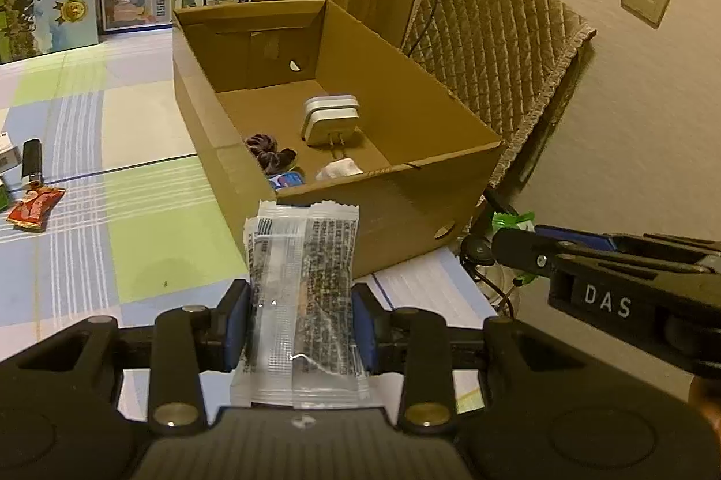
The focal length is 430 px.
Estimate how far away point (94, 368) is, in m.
0.072
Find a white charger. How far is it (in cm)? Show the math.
Pixel: (330, 118)
Edges: (303, 121), (359, 121)
Apparent span = 359 - 303 = 56 px
Actual span ≈ 6.3 cm
Depth = focal length * actual span / apparent span = 430 * 6.3 / 56 = 48.4 cm
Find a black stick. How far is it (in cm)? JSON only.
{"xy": [31, 162], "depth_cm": 42.3}
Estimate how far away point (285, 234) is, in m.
0.162
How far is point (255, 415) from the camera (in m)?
0.061
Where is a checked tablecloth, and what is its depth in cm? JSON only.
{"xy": [24, 282], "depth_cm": 32.5}
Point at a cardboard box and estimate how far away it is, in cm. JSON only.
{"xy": [394, 197], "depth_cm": 31.7}
